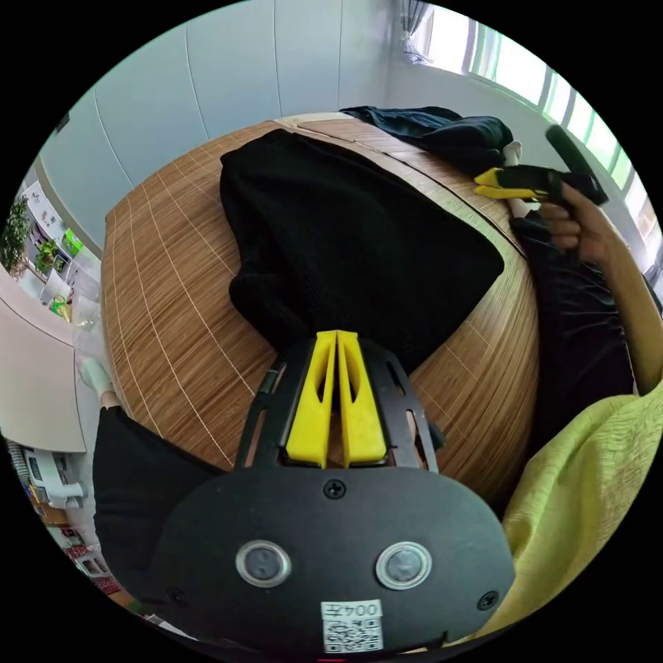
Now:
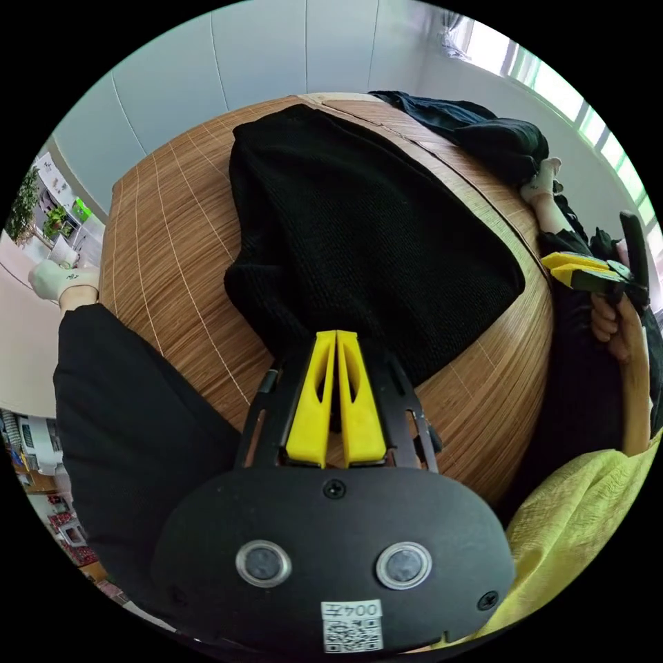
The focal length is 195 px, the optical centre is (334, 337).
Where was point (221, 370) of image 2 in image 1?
[231, 374]
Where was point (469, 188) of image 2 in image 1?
[441, 189]
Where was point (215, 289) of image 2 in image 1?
[220, 301]
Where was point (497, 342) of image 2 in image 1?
[486, 321]
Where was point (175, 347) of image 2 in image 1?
[184, 358]
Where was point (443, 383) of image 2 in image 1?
[441, 363]
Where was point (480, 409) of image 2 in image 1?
[481, 384]
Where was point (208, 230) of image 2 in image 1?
[208, 251]
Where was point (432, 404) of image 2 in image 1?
[434, 383]
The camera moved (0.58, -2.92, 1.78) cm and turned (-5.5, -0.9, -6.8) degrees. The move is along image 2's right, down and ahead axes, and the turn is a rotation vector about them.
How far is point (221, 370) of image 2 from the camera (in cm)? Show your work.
Match in image 1: (231, 374)
Lens distortion: too large to triangulate
Depth by eye ≈ 19.9 cm
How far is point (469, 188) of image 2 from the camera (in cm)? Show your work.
Match in image 1: (441, 189)
Lens distortion: too large to triangulate
Depth by eye ≈ 31.4 cm
